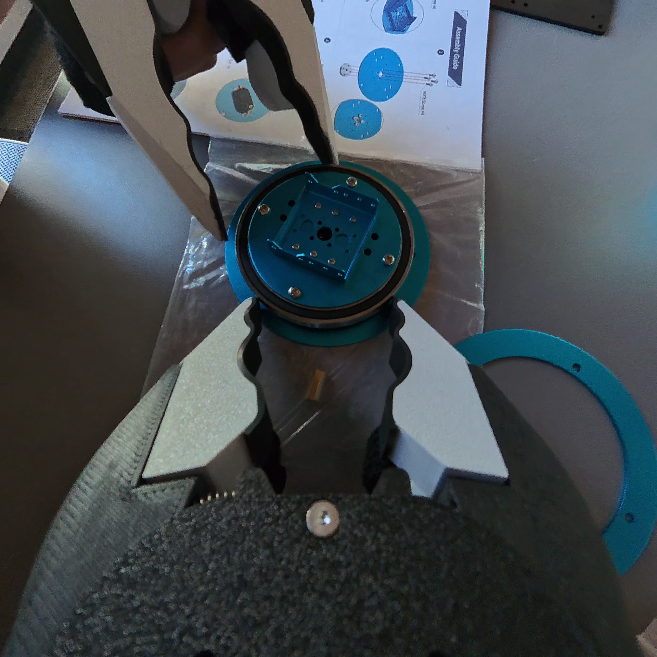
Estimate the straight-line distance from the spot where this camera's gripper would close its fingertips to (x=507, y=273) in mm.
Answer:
107

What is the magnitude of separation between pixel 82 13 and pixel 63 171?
122 mm

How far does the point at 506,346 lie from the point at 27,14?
7.322 ft

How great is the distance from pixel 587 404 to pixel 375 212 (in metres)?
0.148

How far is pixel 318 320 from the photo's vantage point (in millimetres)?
136

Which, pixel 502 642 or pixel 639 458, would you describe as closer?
pixel 502 642

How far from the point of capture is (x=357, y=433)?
140 millimetres

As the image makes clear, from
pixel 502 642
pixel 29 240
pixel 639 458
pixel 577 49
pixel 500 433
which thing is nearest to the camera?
pixel 502 642

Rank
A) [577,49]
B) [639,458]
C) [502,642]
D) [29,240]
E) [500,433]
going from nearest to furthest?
[502,642]
[500,433]
[639,458]
[29,240]
[577,49]

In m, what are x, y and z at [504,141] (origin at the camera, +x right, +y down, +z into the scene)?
(0.118, -0.125, 0.185)

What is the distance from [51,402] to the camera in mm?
143

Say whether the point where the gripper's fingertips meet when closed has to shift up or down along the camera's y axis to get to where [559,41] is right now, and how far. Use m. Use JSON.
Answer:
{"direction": "up", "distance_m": 0.200}

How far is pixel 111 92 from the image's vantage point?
104mm

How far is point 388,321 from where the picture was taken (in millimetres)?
147

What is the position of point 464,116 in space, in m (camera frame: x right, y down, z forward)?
(0.094, -0.146, 0.190)

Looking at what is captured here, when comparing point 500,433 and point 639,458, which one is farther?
point 639,458

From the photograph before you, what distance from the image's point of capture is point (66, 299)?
15.7 cm

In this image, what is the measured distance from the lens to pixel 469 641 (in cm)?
3.7

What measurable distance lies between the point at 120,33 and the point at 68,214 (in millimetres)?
117

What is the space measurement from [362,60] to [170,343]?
239 mm

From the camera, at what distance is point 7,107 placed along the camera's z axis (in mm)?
1149

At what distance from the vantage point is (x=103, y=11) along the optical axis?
9.7cm

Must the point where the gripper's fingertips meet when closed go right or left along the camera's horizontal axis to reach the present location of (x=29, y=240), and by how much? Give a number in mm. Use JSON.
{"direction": "left", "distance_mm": 179}

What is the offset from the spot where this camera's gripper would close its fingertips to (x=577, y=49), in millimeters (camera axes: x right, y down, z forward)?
(186, -192, 53)

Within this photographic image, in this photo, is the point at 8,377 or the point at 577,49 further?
the point at 577,49

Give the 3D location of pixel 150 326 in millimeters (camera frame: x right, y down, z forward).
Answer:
(-99, -1, 153)

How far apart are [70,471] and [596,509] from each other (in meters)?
0.254
